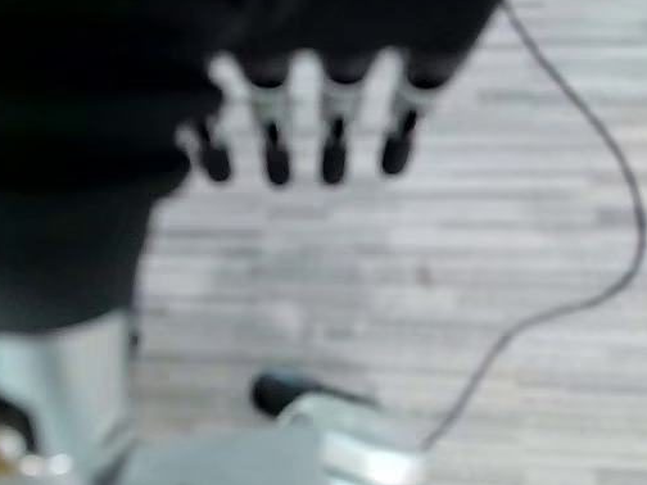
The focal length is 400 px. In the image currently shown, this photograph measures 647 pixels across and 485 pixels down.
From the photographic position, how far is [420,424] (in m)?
0.593

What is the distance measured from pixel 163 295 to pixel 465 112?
0.650m

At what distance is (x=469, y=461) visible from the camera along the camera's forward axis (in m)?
0.570

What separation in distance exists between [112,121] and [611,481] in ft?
2.383

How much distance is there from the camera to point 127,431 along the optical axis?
0.167 meters

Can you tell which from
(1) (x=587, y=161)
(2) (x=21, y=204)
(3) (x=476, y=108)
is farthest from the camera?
(3) (x=476, y=108)

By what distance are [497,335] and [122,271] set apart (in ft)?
2.083

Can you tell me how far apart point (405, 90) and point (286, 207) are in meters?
0.633

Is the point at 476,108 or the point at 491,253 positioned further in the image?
the point at 476,108

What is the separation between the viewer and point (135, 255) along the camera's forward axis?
93mm

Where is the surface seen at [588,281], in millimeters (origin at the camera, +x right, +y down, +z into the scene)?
(414, 62, 644)

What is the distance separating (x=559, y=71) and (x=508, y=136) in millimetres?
177

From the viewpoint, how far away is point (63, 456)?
147 millimetres

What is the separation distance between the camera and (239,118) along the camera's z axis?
32.63 inches

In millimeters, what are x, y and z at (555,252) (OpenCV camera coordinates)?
(374, 16, 666)

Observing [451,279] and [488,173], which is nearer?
[451,279]

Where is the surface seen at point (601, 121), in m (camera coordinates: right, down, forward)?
(0.495, -0.216, 0.742)

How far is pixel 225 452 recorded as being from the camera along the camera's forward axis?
23.6cm

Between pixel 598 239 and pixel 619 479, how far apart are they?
34.9 centimetres

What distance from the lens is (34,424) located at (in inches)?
5.30

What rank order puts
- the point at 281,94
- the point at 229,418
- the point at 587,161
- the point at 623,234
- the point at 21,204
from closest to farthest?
the point at 21,204, the point at 281,94, the point at 229,418, the point at 623,234, the point at 587,161

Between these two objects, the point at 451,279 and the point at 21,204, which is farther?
the point at 451,279

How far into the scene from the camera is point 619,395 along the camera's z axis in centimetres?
58.2
